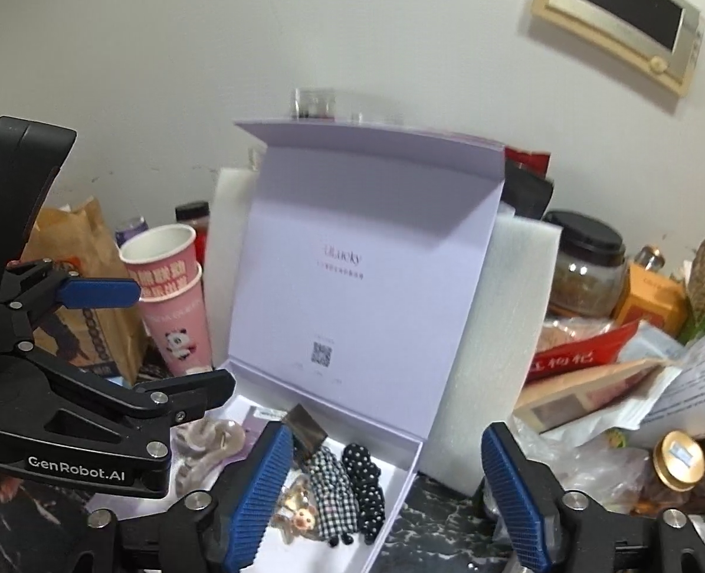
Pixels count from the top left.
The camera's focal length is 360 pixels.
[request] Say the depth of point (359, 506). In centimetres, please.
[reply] It's 27.1 cm away.
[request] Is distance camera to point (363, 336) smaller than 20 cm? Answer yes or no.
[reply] no
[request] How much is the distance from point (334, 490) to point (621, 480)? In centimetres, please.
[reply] About 24.2 cm.
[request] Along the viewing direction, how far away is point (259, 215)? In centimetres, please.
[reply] Point (259, 215) sits about 34.7 cm away.
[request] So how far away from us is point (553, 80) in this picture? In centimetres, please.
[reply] Looks like 36.6 cm.
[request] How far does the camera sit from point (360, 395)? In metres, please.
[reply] Roughly 0.312 m.
